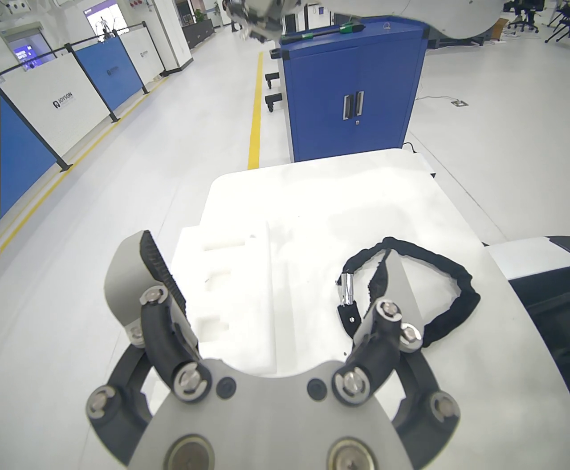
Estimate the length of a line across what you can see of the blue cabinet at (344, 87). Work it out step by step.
True span ≈ 63.7 cm
Edges: (283, 96), (419, 77)
Span in pixels = √((419 − 283)² + (96 − 77)²) = 137 px
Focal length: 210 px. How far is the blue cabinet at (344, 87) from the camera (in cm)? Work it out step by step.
Distance from the camera = focal length × true span / span in pixels = 210 × 63.7 / 137 = 97.6 cm
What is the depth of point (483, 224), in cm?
110.5
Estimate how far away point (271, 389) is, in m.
0.058
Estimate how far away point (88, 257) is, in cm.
148.0
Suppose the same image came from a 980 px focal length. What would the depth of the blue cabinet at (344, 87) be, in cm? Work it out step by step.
Distance from the camera = focal length × true span / span in pixels = 980 × 63.7 / 137 = 455.7 cm
